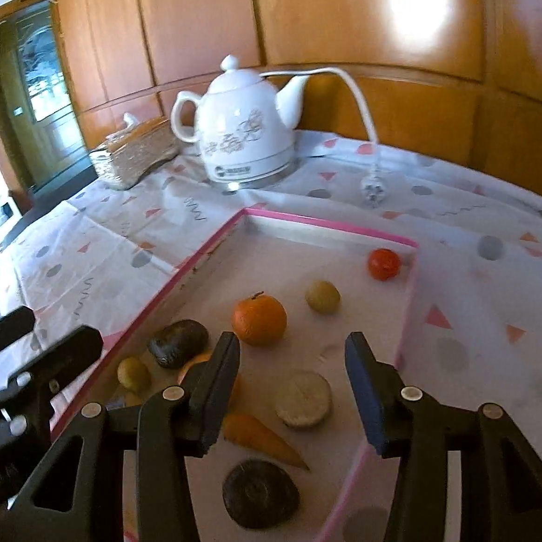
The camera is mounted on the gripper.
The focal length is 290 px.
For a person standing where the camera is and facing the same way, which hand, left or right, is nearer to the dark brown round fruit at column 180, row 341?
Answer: left
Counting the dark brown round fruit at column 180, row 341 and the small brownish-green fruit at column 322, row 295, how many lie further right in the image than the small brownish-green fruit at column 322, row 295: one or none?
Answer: none
